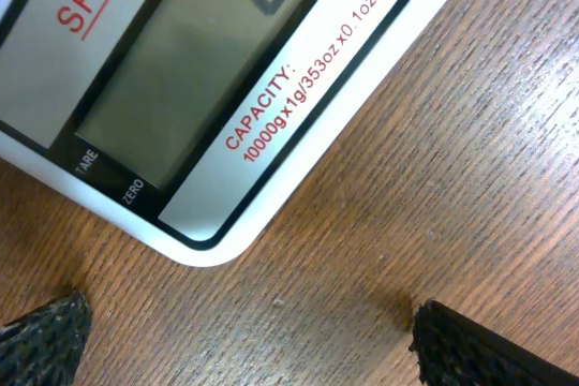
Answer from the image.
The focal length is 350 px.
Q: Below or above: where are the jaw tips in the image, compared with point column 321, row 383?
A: above
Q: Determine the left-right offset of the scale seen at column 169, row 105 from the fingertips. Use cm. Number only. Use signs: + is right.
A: -1.6
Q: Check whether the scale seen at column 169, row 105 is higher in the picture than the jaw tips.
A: yes
